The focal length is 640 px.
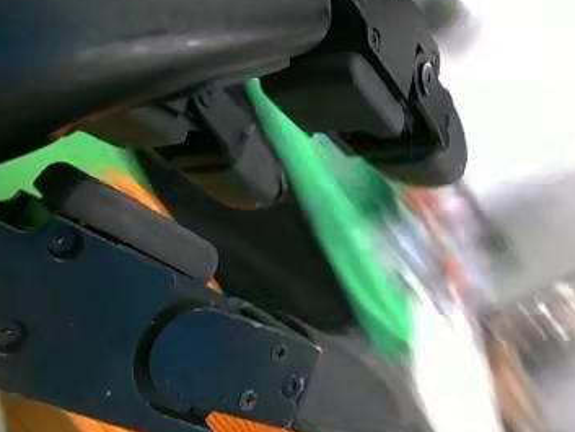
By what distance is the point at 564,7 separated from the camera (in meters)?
1.95

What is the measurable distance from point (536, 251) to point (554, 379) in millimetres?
4514

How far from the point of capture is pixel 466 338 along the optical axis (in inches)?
72.20

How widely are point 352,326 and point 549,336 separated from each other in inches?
191.08

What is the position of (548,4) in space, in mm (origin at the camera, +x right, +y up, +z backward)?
(828, 674, -1953)

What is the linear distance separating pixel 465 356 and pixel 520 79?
954 mm

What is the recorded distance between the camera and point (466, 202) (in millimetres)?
1696

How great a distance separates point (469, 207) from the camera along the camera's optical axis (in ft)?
5.46

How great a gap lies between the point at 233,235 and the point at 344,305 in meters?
0.22

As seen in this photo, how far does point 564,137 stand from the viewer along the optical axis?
2121 mm

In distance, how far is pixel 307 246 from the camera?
0.98 meters

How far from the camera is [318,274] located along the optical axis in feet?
3.29

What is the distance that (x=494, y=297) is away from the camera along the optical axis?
4.456 feet

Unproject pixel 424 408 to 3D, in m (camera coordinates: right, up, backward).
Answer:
(0.247, -0.346, -1.134)

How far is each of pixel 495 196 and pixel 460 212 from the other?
10.5 cm

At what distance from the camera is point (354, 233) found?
998mm

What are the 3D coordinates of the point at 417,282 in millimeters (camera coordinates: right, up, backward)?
(254, -130, -1226)
